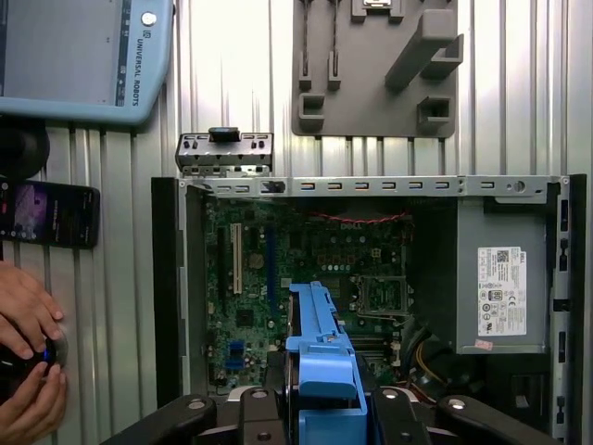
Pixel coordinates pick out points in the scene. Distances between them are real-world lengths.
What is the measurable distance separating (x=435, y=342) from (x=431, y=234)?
0.571 feet

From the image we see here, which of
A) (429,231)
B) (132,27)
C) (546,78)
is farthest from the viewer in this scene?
(546,78)

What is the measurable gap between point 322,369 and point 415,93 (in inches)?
17.08

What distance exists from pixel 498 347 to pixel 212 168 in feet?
0.998

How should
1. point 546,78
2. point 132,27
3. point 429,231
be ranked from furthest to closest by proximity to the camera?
point 546,78 → point 132,27 → point 429,231

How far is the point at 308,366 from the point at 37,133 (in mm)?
514

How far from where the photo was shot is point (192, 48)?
0.469 meters

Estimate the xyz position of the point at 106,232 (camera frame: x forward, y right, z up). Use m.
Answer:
(0.476, -0.249, -0.006)

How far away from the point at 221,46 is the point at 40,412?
0.506 metres

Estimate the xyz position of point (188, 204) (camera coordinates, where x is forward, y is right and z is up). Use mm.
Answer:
(325, -96, 21)

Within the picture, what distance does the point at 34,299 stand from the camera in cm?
45.3

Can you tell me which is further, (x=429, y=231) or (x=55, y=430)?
(x=55, y=430)

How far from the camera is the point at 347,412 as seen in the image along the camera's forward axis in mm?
110

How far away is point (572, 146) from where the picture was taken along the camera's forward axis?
0.473 metres

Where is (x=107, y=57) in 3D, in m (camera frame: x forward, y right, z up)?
(0.438, -0.229, 0.205)

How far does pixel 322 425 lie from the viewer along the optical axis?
4.28 inches

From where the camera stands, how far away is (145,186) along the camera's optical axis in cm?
47.5

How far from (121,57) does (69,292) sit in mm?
306

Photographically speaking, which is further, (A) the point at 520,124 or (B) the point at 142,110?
(A) the point at 520,124

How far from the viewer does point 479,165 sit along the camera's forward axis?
474 millimetres

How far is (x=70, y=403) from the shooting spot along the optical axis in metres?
0.484

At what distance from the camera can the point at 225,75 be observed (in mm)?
470

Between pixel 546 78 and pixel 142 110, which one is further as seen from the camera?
pixel 546 78
